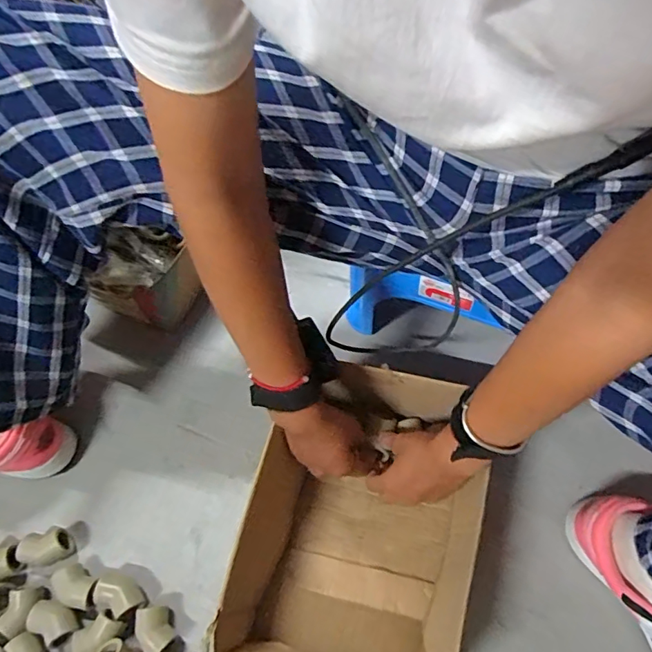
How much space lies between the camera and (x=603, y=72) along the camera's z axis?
0.19m

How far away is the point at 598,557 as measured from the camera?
0.46 m

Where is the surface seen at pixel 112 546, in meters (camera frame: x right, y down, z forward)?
(-0.254, 0.265, 0.598)

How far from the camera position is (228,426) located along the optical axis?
65.6 cm

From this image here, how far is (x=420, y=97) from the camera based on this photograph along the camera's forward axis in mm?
234

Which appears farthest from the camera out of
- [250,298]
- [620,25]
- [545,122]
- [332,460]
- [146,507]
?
[146,507]

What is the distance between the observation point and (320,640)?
51.7cm

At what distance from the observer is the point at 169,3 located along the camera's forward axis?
0.23 meters

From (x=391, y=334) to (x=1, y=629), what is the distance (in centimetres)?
56.2

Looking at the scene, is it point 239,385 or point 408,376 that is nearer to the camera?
point 408,376

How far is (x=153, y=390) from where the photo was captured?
26.69 inches

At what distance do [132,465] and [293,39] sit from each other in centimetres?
55.6

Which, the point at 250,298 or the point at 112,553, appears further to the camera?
the point at 112,553

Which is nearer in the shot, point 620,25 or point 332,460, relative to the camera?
point 620,25

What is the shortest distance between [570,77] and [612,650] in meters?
0.57

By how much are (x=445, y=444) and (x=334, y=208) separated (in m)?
0.23

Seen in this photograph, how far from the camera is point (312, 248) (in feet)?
1.50

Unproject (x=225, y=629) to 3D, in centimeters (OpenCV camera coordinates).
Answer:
(-9.3, 28.2, 45.1)

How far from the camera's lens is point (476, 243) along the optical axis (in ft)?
1.26

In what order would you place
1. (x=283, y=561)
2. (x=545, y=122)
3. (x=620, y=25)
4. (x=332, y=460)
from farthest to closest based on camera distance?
(x=283, y=561), (x=332, y=460), (x=545, y=122), (x=620, y=25)

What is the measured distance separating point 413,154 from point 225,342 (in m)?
0.42

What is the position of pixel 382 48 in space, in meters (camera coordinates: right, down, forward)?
(0.024, -0.115, 0.216)

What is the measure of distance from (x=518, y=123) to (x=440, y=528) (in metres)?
0.45
